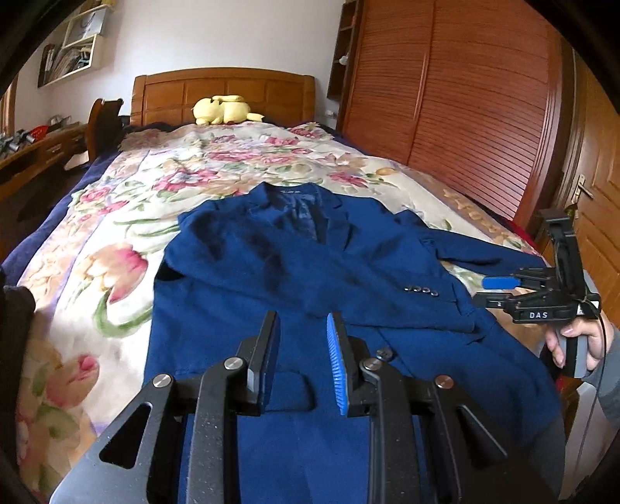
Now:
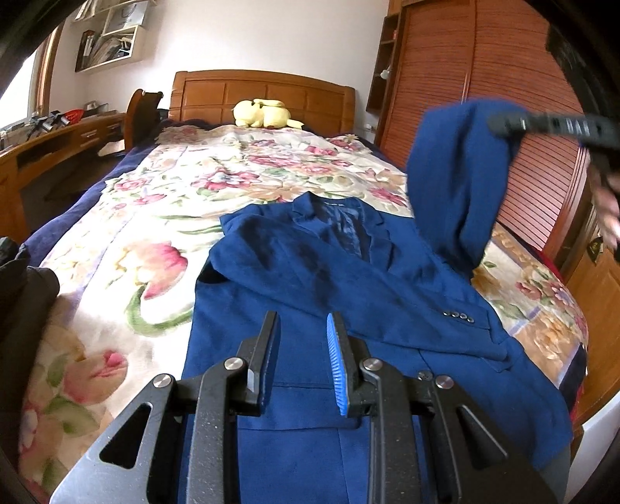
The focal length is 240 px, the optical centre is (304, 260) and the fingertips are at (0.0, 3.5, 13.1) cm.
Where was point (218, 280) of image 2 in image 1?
[174, 276]
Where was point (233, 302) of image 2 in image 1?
[188, 295]
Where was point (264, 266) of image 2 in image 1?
[215, 258]
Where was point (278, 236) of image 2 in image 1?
[232, 228]
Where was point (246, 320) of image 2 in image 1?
[201, 312]
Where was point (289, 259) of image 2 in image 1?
[241, 249]
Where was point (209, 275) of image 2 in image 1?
[165, 273]
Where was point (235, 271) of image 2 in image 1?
[189, 266]
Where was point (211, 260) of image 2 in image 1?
[166, 258]
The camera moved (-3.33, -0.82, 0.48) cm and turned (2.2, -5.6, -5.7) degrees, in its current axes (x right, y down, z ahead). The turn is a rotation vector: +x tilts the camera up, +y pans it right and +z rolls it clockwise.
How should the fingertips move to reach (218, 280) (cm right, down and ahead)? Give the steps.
Match in image 1: (174, 276)
Lens distortion: too large to triangulate
Estimated depth: about 28.7 cm
Right of the camera: about -10.7 cm
Down from the camera: about 2.4 cm
Offset = (right, down, depth) - fingertips = (-10.7, 2.4, 28.7) - (0.0, 3.5, 13.1) = (-10.7, -1.1, 15.6) cm
Between the fingers? no
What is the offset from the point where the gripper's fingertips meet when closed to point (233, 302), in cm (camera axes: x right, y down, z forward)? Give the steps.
Match in image 1: (188, 295)
Lens distortion: too large to triangulate
Estimated depth: about 26.4 cm
Right of the camera: about -8.2 cm
Down from the camera: about 4.7 cm
Offset = (right, down, depth) - fingertips = (-8.2, 4.7, 26.4) - (0.0, 3.5, 13.1) = (-8.2, 1.2, 13.3) cm
Between the fingers? no
